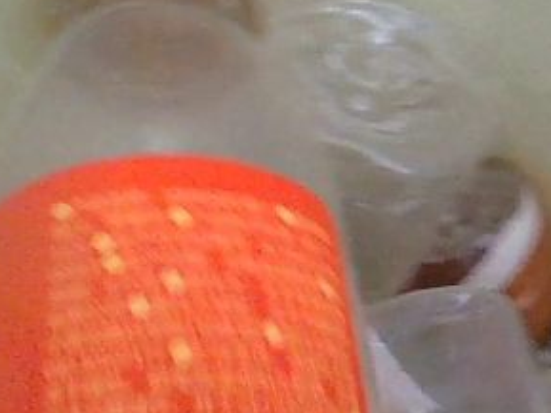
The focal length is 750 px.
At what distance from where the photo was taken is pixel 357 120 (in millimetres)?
227

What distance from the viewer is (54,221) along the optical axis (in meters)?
0.092

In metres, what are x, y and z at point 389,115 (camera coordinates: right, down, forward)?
(0.035, -0.027, 0.229)

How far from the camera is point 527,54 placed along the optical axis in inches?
8.28

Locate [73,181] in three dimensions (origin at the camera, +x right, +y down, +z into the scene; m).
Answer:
(-0.025, -0.003, 0.095)

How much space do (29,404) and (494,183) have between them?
0.636 ft

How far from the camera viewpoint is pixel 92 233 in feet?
0.294

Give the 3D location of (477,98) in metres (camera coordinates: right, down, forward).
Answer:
(0.062, -0.033, 0.231)

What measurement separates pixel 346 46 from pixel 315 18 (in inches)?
0.59

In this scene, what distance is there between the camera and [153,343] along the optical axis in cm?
8.2

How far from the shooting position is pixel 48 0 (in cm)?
15.5

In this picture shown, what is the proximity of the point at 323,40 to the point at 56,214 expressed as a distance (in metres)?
0.134

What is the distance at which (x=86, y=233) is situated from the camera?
9.0cm

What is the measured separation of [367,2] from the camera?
0.201 metres

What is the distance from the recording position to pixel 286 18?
20.1 cm

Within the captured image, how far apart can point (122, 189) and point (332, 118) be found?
139 millimetres
